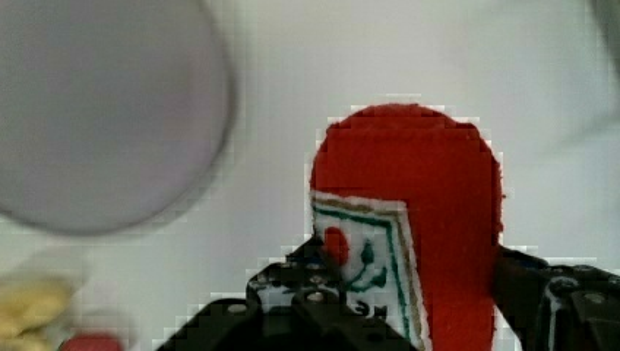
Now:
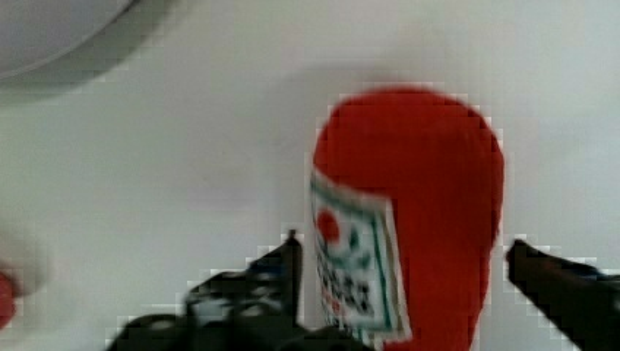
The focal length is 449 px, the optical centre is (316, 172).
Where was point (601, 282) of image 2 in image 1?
on the gripper
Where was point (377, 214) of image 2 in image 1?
moved
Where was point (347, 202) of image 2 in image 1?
moved
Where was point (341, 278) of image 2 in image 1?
moved
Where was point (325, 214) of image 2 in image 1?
moved
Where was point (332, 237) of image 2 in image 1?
moved
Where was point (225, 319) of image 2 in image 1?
on the gripper
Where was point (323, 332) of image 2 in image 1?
on the gripper
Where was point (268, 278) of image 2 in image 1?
on the gripper
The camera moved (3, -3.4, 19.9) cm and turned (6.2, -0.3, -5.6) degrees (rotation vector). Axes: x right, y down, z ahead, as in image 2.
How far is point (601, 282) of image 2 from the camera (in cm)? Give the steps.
Match in image 1: it moves with the camera, so can't triangulate
Depth: about 12.3 cm
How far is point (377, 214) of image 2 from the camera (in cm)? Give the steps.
Match in image 1: it moved, so can't triangulate
Depth: about 16.7 cm
